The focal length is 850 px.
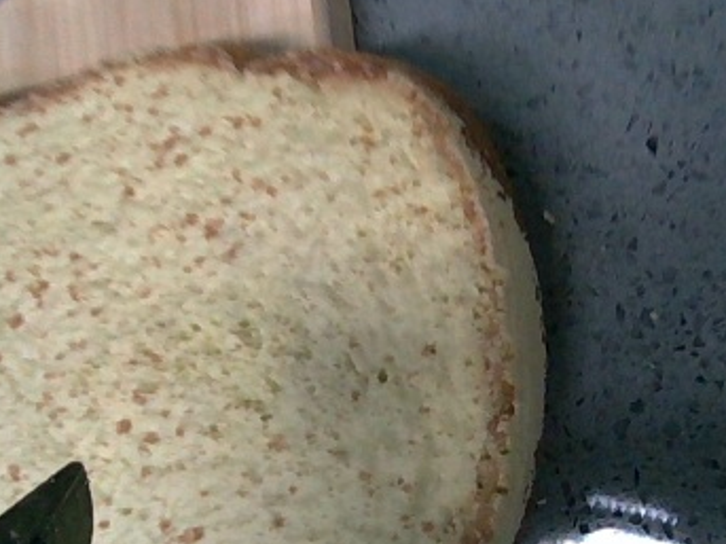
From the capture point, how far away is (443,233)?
0.416 feet

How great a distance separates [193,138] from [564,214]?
67 millimetres

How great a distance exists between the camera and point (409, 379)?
128 mm

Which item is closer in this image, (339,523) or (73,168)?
(339,523)

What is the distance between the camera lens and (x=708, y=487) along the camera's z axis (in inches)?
5.44

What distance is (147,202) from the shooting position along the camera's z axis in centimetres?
15.2

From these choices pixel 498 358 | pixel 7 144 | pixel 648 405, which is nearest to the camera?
pixel 498 358

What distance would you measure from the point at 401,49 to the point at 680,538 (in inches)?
4.03

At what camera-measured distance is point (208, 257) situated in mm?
145

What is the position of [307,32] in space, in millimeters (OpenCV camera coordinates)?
(-10, -45, 159)

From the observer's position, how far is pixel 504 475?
12.2 cm

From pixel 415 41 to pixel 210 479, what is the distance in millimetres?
90

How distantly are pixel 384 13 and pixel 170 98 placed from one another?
46 millimetres

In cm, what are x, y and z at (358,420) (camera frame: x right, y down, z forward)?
(-0.1, 2.3, 13.2)

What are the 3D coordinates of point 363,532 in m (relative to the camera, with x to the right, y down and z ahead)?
(0.000, 0.041, 0.131)

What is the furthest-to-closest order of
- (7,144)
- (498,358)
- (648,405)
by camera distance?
(7,144), (648,405), (498,358)

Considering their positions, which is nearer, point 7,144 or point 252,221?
point 252,221

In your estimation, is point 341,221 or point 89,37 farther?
point 89,37

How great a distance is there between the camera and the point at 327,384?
0.441ft

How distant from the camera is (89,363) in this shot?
0.156m

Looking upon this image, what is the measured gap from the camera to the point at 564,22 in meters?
0.152

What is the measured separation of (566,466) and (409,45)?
0.084m
